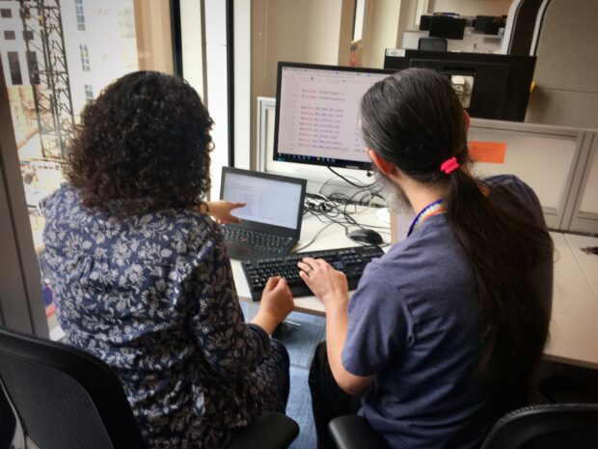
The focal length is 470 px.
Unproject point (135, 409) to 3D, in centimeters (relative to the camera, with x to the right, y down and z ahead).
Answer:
(-31, 35, 88)

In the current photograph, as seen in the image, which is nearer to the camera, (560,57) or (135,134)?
(135,134)

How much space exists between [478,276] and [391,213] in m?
0.75

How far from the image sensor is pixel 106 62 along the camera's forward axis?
5.15 ft

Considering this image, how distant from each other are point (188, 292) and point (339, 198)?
3.80 ft

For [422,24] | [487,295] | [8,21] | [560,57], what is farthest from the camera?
[422,24]

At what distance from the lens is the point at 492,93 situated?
1848 millimetres

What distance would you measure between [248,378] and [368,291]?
432 millimetres

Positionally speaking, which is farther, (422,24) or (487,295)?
(422,24)

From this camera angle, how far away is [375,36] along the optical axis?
244 inches

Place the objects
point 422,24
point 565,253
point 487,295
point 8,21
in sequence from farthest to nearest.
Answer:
1. point 422,24
2. point 565,253
3. point 8,21
4. point 487,295

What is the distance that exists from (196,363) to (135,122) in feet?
1.57

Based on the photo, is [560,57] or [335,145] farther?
[560,57]

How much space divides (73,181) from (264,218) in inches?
27.3

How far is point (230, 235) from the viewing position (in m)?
1.50

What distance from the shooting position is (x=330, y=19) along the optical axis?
2.60 metres

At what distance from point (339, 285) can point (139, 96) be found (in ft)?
2.12

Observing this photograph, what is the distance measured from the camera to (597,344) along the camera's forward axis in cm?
110

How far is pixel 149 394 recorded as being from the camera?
34.7 inches

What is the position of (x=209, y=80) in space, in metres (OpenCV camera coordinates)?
(-0.44, -0.71, 2.30)

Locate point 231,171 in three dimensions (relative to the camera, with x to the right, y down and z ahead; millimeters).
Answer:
(-218, -173, 1520)

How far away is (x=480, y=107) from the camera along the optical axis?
1.88m

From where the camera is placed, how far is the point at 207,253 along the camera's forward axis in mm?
825
